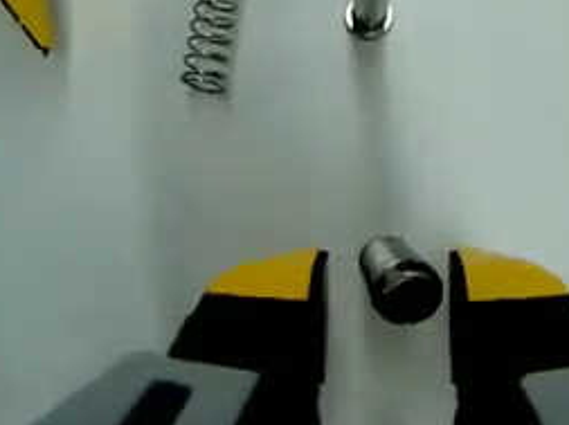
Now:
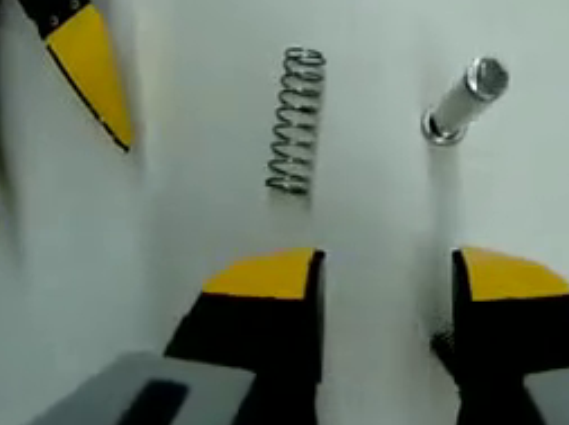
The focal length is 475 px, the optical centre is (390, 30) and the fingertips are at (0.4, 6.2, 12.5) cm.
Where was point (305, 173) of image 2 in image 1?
[223, 70]
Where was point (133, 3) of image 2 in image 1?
out of view
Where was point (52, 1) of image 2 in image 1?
out of view
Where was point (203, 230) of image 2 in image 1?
[129, 137]
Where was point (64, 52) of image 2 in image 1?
out of view
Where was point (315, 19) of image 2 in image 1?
out of view
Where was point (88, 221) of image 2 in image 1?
[20, 134]
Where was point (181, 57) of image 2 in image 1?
out of view
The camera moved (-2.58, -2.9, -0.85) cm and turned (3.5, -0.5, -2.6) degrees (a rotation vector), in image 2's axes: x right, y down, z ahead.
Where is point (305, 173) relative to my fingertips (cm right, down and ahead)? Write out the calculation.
Match in image 1: (223, 70)
Lens distortion: small
Corrected for the turn = (223, 70) rotated by (-3.5, 0.5, 2.6) degrees = (224, 92)
Disparity in x = 224 − 305 = -81 px
Pixels from centre = 224 − 390 = -166 px
Depth = (focal length × move right − pixels from centre × move ahead) / disparity = (475 × (-2.58) − (-166) × (-0.85)) / (-81) = (-1225.5 − 141.1) / (-81) = -1366.6 / (-81) = 16.9 cm
Right of the camera ≈ -3.2 cm
Down from the camera ≈ 5.3 cm
Offset = (right, down, depth) − fingertips = (-3.2, 5.3, 16.9) − (0.4, 6.2, 12.5) = (-3.6, -0.9, 4.4) cm
Between the fingers? no
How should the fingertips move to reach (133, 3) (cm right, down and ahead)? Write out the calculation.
Match in image 1: out of view, so can't triangulate
Depth ≈ 18.1 cm
Right of the camera ≈ -10.9 cm
Down from the camera ≈ -1.1 cm
Offset = (right, down, depth) − fingertips = (-10.9, -1.1, 18.1) − (0.4, 6.2, 12.5) = (-11.3, -7.3, 5.6) cm
Between the fingers? no
